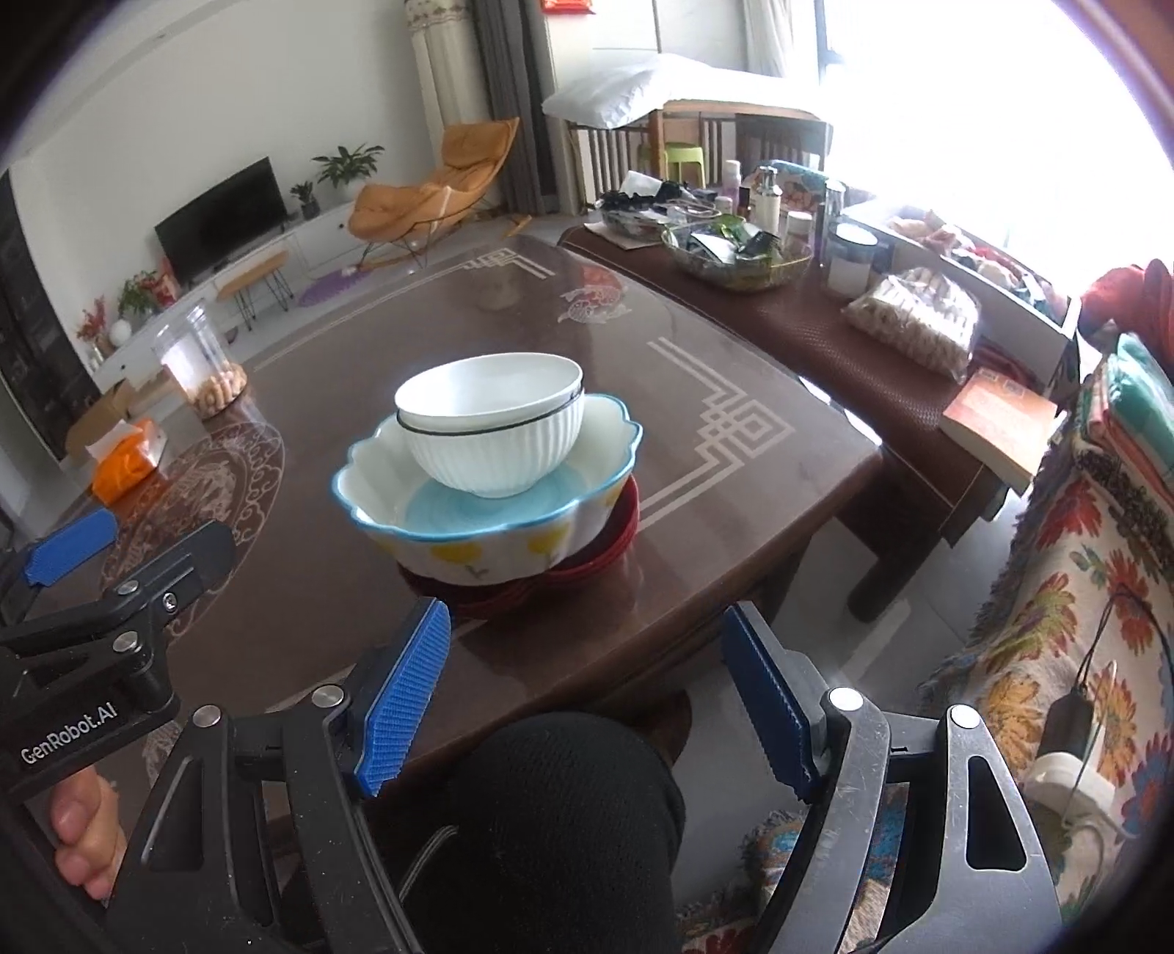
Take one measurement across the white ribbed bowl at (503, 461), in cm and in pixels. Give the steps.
Real size ~ 8.9 cm
Opposite edges: (424, 470), (577, 437)
Size in pixels = sqrt((577 - 424)**2 + (470 - 437)**2) = 157 px
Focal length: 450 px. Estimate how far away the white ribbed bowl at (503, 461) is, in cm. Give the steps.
Depth = focal length * real size / size in pixels = 450 * 8.9 / 157 = 25.5 cm
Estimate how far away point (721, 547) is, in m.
0.293
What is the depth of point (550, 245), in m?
0.683
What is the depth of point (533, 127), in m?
1.909
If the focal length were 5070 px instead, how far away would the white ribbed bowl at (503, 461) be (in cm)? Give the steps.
Depth = focal length * real size / size in pixels = 5070 * 8.9 / 157 = 287.4 cm
